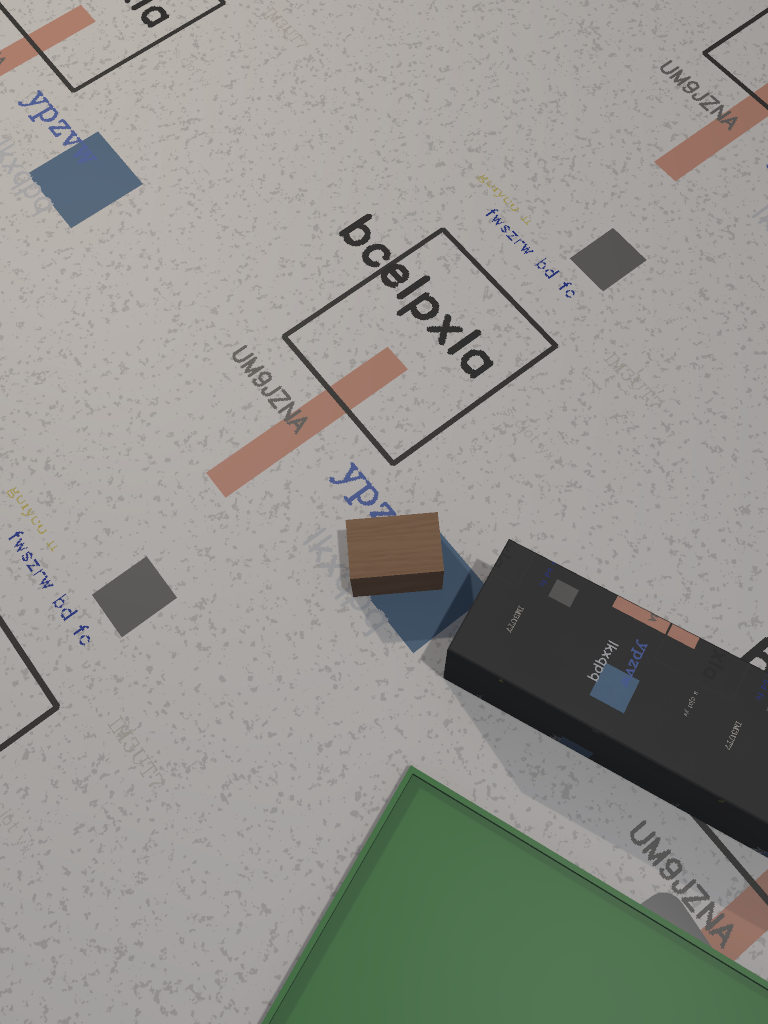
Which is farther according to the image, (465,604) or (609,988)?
(465,604)

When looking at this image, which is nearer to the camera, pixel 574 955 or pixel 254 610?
pixel 574 955

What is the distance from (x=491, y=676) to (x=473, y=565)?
9.8 centimetres

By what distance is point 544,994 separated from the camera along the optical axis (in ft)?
1.653

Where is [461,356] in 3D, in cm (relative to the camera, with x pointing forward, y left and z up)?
(63.5, -4.7, 9.5)

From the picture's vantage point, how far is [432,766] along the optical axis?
21.54 inches

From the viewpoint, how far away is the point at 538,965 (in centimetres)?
50.9

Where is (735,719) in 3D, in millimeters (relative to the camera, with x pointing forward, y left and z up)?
(484, -164, -97)

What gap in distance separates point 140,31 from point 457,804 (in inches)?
22.43

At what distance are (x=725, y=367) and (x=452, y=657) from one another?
0.263 metres

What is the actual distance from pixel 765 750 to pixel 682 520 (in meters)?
0.155

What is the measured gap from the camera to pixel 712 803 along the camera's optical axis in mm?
488

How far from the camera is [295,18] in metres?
0.735

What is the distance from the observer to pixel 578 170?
2.238 feet

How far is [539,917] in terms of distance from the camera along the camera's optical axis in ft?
1.694

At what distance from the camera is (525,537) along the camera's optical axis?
1.941ft

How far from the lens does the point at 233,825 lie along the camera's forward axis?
0.539 meters

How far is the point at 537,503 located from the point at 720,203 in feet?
0.800

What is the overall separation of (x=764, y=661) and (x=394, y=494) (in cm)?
22.4

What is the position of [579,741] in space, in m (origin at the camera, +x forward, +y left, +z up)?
(0.522, -0.098, -0.116)
